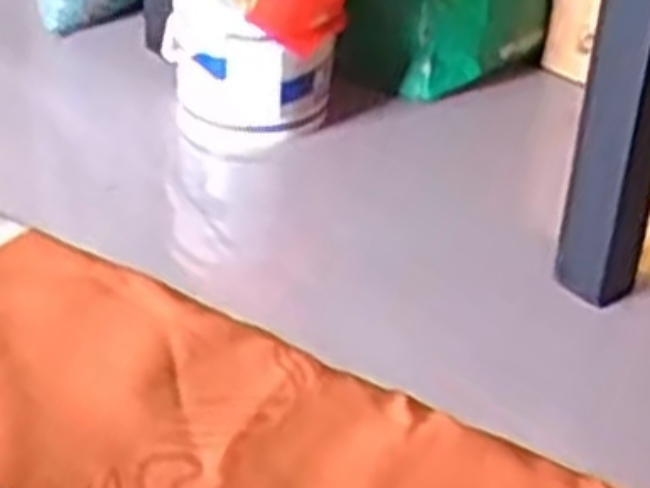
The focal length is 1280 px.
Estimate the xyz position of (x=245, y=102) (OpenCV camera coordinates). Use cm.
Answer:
(-11.5, -20.5, 183.9)

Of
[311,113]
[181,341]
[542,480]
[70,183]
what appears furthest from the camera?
[70,183]

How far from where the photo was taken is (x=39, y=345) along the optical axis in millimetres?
646

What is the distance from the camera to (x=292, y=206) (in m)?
1.93

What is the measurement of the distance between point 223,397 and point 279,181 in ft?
4.25

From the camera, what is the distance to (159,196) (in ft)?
6.61

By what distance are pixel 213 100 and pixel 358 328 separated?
1.345 ft

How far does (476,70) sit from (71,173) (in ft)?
2.20

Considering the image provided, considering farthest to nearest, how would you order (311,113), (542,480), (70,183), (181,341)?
(70,183), (311,113), (181,341), (542,480)

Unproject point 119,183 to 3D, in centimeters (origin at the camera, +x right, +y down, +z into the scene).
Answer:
(-33.0, -9.7, 203.2)

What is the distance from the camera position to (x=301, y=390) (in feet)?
2.06

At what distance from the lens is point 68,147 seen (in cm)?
204.8

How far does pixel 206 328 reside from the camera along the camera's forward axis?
0.67 metres

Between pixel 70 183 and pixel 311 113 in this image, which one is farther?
pixel 70 183

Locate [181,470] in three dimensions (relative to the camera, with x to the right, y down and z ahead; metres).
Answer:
(-0.066, 0.104, 0.586)

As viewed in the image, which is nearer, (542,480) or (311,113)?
(542,480)

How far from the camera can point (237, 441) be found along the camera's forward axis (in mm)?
599

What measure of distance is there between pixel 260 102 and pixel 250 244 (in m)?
0.25

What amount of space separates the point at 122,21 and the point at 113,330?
4.716ft

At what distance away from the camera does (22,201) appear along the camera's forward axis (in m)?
2.11

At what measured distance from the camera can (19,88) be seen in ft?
6.78

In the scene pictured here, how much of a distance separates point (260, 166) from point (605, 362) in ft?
1.91

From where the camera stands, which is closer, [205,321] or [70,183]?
[205,321]
